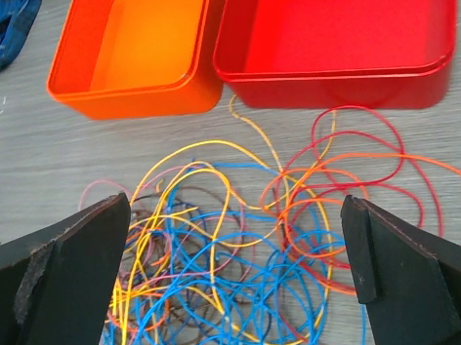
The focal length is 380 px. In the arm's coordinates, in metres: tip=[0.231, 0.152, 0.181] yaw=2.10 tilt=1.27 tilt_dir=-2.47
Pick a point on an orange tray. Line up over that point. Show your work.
Orange tray: at (134, 56)
Where the gripper would land: (327, 256)
Error right in the picture ≈ -0.209 m
Error up in the picture ≈ 0.238 m
Picture right, in the arm's axes = (cos(yaw), sin(yaw)) = (cos(2.10), sin(2.10)) = (-0.505, 0.863)
Picture up, in the arm's axes = (-sin(yaw), cos(yaw)) = (-0.863, -0.505)
Move = error right × picture right + error up × picture up = -0.209 × (-0.505, 0.863) + 0.238 × (-0.863, -0.505) = (-0.100, -0.301) m
New position = tip + move = (0.231, 0.152) + (-0.100, -0.301) = (0.131, -0.149) m
Distance to move = √((-0.100)² + (-0.301)²) = 0.317 m
Lined up before the move (within 0.02 m)? 0.317 ≥ 0.02, so no
